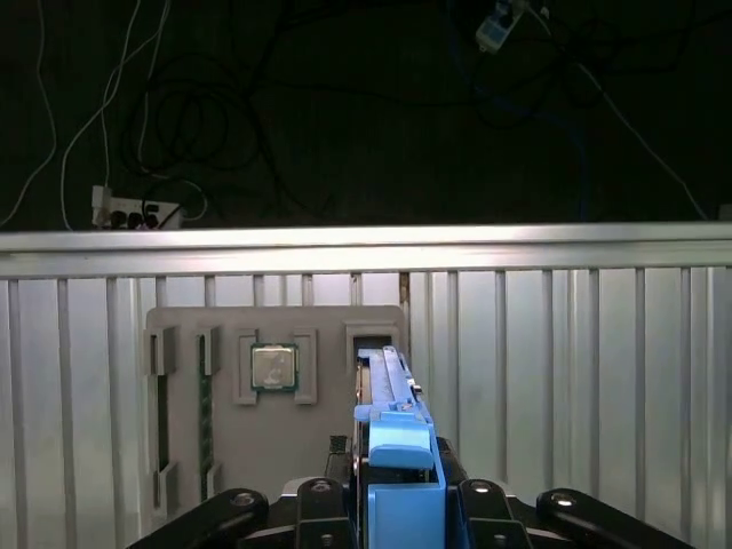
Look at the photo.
1. Copying the photo's arrangement of the square processor chip at (276, 366) and the disk onto a shelf, which side would the square processor chip at (276, 366) occupy, left or right?
Left.
2. Which would survive longer if the image were gradually cropped from the left: the green strip or the disk?
The disk.
3. Someone says the square processor chip at (276, 366) is nearer to the camera than the disk. Are they right?
No.
4. Is the horizontal gap from the green strip to the right edge bigger than half the image width?
Yes.
5. If a photographer sorted just the green strip and the disk into near and far layers, would the green strip go in the background or the foreground?
The background.
